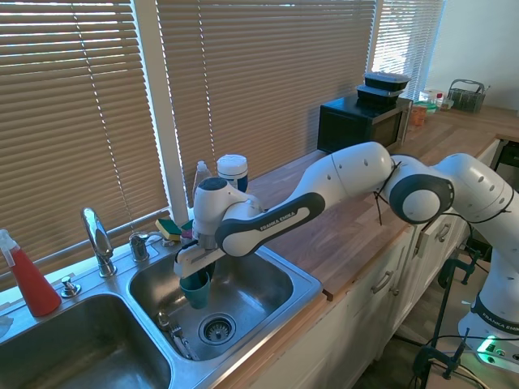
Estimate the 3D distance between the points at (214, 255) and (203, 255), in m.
0.041
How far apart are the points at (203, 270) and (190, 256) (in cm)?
10.3
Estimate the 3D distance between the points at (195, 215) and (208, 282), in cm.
25.8
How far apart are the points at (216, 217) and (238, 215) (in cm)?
8.2
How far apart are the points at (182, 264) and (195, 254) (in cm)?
4.3
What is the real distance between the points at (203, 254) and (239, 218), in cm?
20.4
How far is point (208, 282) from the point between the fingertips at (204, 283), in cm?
1.5
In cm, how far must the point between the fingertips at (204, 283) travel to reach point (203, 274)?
5.9
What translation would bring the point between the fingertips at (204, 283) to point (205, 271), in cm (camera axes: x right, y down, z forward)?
1.0, -4.4, -4.5
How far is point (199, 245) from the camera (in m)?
0.845
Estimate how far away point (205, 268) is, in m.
0.918
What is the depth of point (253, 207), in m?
0.792
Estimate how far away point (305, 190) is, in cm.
69.1
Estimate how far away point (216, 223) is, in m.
0.813
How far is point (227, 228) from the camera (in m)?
0.716
